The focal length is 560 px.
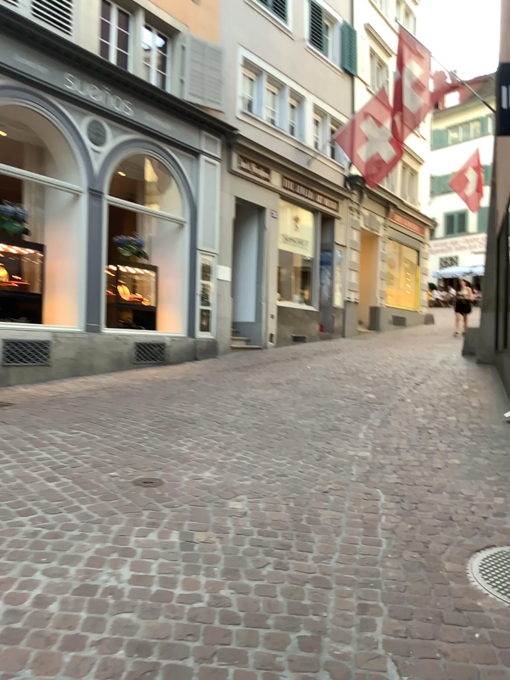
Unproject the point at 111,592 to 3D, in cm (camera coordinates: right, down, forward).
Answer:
(-55, 101, 220)

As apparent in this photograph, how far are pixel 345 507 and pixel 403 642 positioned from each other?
122 centimetres

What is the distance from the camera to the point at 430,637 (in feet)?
6.75

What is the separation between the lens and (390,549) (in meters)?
2.74

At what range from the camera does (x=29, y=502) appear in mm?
2967

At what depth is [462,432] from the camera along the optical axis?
4.83 meters

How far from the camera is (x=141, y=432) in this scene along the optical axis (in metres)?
4.48

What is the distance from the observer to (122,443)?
4.16m

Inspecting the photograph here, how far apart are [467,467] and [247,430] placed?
5.87 ft

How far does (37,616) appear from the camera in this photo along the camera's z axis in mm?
2016

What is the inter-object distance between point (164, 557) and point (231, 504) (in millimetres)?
716

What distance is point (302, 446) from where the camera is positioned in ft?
14.6

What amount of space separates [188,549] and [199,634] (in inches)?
24.1

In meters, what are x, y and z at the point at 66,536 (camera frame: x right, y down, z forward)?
(-0.87, 0.95, 2.62)

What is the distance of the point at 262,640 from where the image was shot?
2002 mm

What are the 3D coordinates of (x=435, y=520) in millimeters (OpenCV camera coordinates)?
(989, 1024, 3076)
